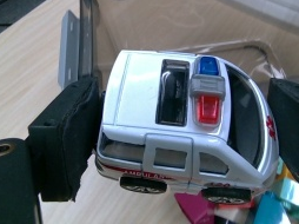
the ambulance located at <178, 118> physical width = 6 centimetres
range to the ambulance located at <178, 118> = 8 centimetres
